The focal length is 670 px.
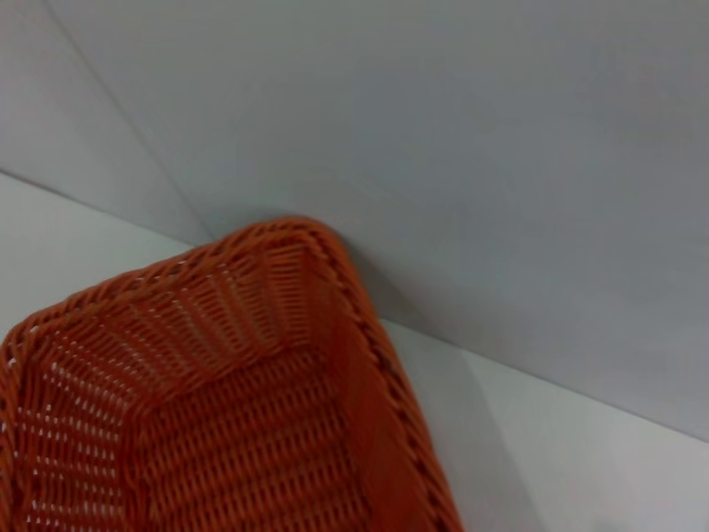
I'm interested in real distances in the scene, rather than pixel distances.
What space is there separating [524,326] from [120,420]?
10.01 inches

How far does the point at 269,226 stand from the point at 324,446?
0.130 m

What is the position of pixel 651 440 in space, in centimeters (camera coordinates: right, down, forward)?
(15.1, 9.0, 35.4)

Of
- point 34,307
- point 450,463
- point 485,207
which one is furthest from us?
point 34,307

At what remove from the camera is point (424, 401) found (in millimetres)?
395

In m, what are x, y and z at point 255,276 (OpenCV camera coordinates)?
(-0.061, 0.005, 0.386)

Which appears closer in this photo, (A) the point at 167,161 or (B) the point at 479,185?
(B) the point at 479,185

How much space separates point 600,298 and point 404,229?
3.58 inches

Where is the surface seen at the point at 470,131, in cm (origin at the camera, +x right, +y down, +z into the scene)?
(3.7, -4.7, 23.2)

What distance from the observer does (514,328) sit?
13.64 inches

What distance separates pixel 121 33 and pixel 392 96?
124 mm

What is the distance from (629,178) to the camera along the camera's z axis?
21.9 cm

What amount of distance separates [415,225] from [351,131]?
6.0 cm

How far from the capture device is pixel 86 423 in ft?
1.316

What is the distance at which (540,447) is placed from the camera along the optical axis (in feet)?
1.199

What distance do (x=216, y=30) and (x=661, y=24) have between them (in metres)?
0.150

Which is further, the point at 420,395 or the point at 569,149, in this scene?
the point at 420,395

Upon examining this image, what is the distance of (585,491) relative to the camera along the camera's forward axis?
1.139 ft

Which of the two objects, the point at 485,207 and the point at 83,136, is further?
the point at 83,136

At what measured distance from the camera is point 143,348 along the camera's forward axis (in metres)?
0.407

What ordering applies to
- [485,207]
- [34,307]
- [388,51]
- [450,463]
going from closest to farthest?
[388,51] → [485,207] → [450,463] → [34,307]

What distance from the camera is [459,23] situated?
0.197 meters

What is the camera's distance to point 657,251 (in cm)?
24.1
